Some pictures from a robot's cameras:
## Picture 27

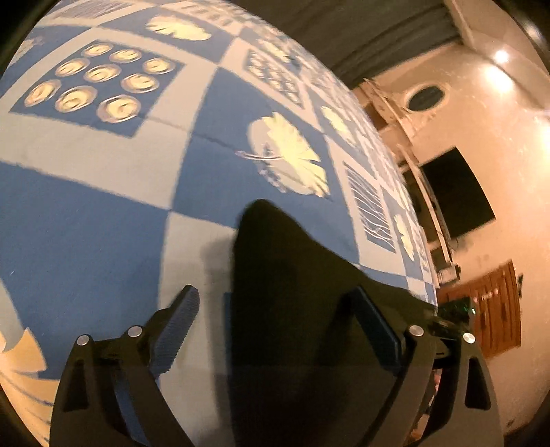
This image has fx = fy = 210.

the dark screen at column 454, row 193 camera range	1.37 m.
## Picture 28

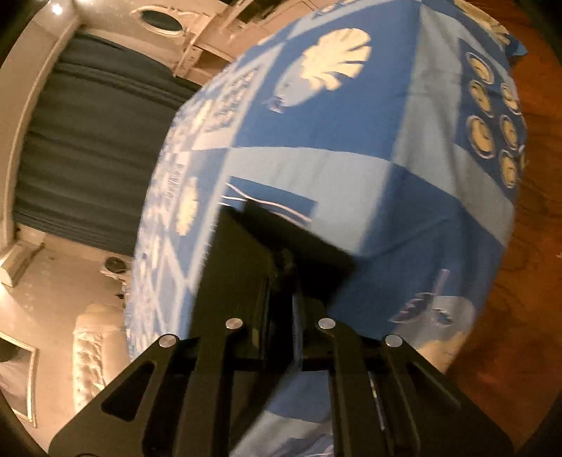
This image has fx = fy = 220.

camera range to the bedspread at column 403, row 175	0.11 m.
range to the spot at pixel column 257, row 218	0.20 m.
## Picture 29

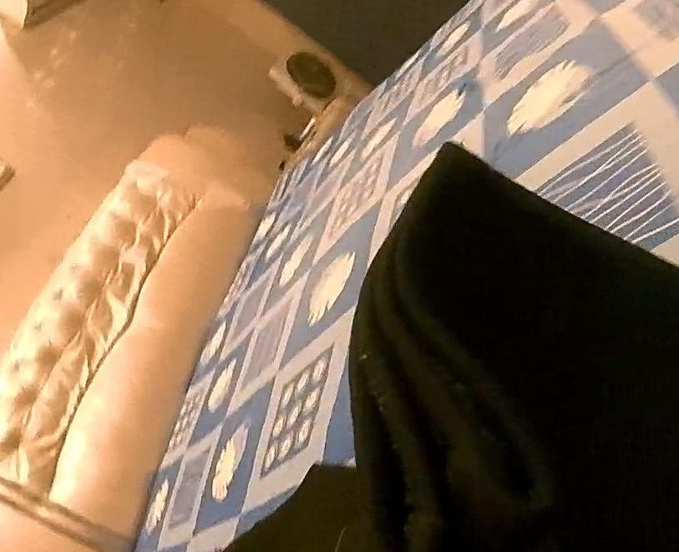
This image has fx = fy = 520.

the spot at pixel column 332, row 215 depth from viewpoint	1.10 m.
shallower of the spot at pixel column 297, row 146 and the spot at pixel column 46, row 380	The spot at pixel column 46, row 380.
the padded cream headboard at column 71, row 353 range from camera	1.37 m.
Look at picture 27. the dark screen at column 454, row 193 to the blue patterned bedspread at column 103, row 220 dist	2.16 m.
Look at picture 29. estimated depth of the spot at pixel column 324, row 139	2.06 m.
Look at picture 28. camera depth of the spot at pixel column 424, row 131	0.10 m.
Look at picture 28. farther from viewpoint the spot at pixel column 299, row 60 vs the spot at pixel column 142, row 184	The spot at pixel column 142, row 184.
